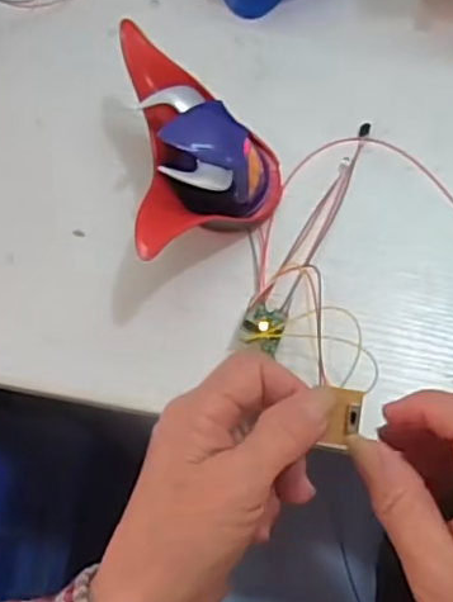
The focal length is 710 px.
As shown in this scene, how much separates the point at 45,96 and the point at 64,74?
0.060 feet

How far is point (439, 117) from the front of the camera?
42.7 centimetres

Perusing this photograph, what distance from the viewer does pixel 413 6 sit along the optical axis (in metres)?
0.444

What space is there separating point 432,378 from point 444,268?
0.209 ft

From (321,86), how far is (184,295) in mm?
156

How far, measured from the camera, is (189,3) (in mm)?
454

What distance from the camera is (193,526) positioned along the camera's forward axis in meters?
0.271

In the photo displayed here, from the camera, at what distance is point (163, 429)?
30.1cm

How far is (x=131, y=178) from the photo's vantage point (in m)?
0.423

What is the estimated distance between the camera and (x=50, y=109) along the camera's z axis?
1.427ft

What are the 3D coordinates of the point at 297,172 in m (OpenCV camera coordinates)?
(0.042, -0.075, 0.416)

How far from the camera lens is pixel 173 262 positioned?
40.6 centimetres

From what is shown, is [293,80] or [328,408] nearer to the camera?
[328,408]

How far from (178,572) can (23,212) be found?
23.8cm

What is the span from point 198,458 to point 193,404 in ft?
0.085

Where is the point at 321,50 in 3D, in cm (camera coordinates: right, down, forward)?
(6.0, -15.7, 44.0)

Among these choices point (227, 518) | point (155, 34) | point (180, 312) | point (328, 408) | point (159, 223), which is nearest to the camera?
point (227, 518)

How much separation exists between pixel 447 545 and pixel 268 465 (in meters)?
0.075

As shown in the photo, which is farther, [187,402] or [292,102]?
[292,102]

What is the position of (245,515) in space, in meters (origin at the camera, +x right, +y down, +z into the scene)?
(0.008, 0.082, 0.275)

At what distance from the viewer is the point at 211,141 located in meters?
0.356

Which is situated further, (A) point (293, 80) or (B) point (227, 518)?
(A) point (293, 80)

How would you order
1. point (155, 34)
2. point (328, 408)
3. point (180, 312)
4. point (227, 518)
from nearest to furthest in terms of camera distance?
point (227, 518), point (328, 408), point (180, 312), point (155, 34)
